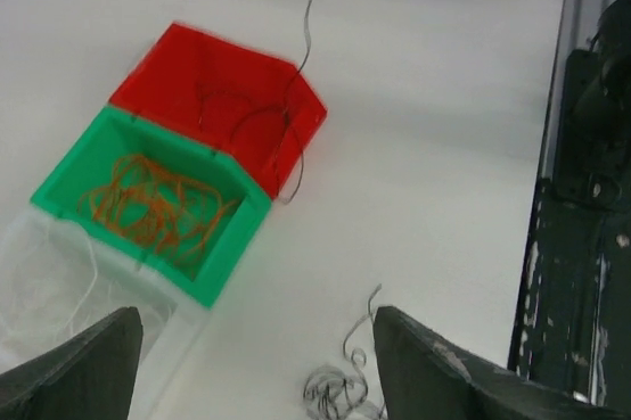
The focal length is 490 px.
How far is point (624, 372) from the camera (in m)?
0.415
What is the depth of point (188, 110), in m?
0.548
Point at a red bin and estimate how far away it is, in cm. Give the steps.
Pixel: (223, 92)
Edge pixels: (148, 52), (307, 144)
Span in pixels = √((307 - 148)² + (144 - 52)²) = 184 px
Physical span ≈ 18.5 cm
Depth = focal length · physical span / span in pixels = 490 · 18.5 / 184 = 49.3 cm
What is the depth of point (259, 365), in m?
0.439
